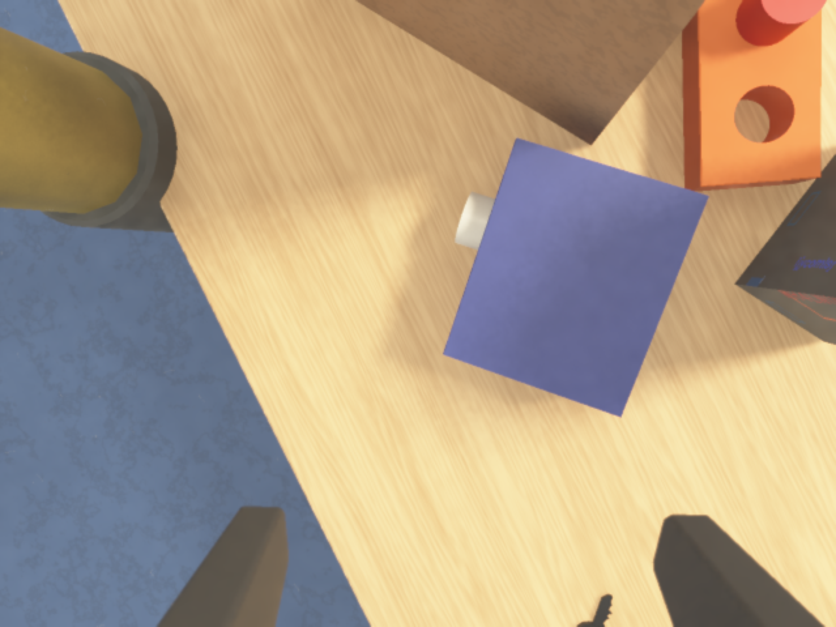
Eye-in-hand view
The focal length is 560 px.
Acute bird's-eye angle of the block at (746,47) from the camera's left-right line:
86°
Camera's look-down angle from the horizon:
79°
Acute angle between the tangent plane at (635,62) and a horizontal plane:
90°
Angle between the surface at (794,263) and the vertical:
0°
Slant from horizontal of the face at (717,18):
0°
